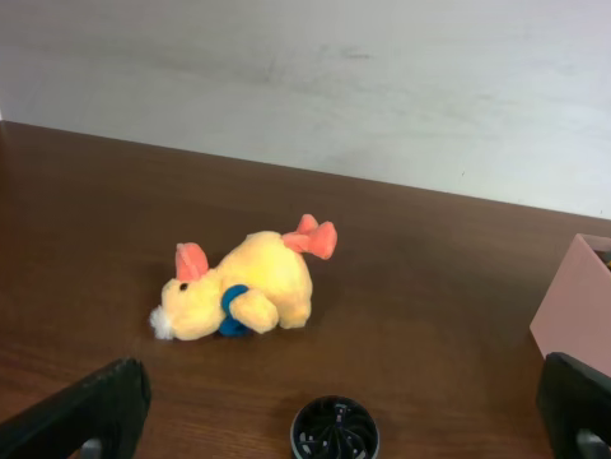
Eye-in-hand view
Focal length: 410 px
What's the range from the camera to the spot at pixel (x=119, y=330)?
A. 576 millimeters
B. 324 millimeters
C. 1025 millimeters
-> B. 324 millimeters
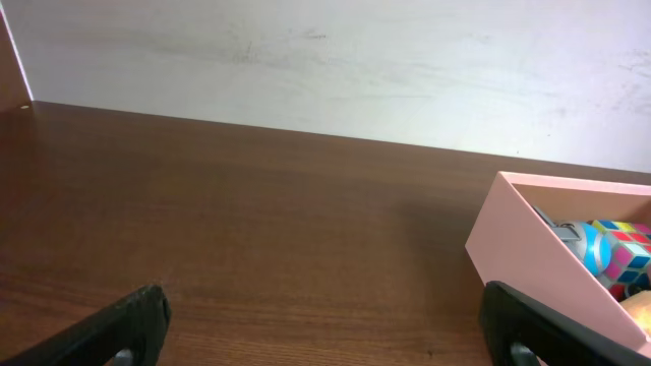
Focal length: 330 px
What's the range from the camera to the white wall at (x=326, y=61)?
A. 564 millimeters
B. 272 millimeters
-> A. 564 millimeters
